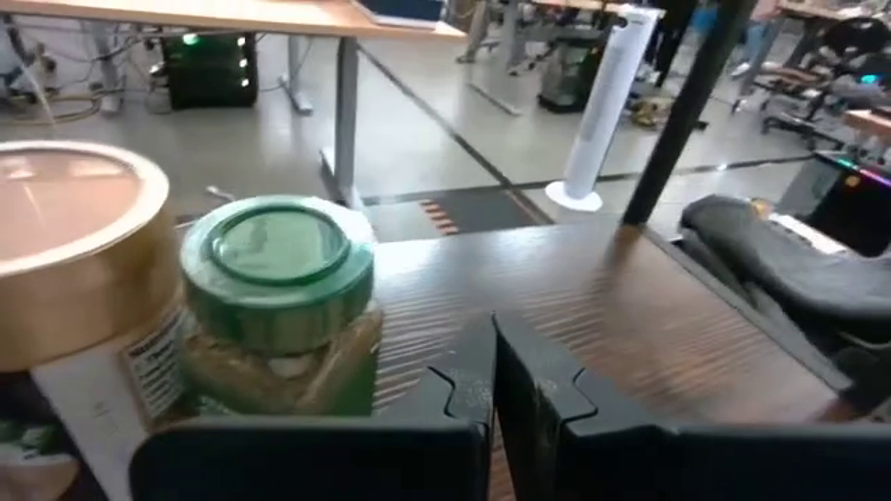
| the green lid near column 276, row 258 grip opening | 0.039 metres |
